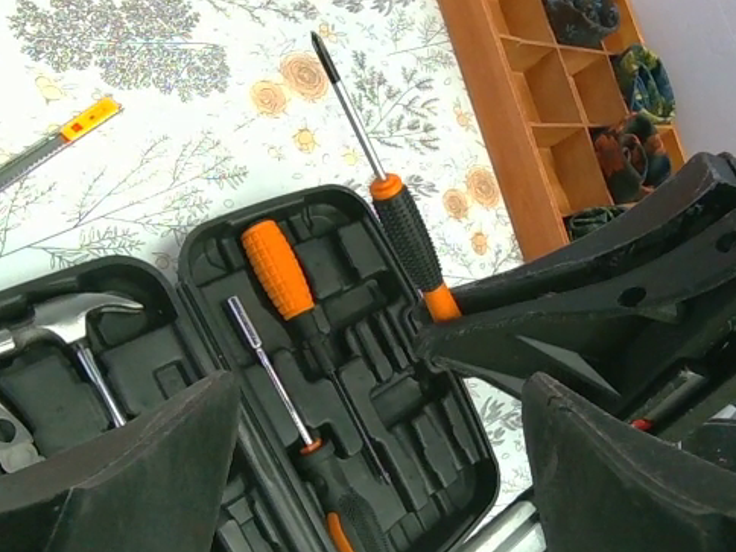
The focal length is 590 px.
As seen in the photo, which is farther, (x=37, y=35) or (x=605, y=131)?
(x=605, y=131)

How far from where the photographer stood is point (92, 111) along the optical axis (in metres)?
0.36

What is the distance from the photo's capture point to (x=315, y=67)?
0.47 metres

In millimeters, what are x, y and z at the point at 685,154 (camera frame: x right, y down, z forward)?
(364, -140, 669)

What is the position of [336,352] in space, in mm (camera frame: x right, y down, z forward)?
(-21, 51, 396)

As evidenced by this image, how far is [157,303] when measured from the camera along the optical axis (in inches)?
13.01

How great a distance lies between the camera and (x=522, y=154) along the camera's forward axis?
1.706 feet

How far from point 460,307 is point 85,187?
24.7cm

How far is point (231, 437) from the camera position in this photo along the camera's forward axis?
0.473 ft

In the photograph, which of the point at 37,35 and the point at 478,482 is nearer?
the point at 37,35

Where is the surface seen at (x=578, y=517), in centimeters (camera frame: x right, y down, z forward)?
(3.8, 4.4, 10.3)

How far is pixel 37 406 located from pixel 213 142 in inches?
7.98

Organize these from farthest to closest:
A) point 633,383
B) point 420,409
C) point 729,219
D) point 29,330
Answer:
point 420,409 → point 29,330 → point 633,383 → point 729,219

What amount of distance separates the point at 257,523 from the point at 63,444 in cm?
11.0

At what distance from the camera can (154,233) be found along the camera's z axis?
1.207ft

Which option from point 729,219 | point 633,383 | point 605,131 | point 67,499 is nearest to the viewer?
point 67,499

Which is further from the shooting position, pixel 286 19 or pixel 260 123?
pixel 286 19

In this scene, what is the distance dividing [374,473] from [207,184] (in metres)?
0.22

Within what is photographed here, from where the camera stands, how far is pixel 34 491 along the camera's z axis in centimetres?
7.6

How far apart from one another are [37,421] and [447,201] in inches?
13.53

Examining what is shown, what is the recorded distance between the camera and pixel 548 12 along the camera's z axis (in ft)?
1.92

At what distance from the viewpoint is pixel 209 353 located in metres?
0.33

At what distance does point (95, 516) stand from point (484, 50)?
0.54 meters
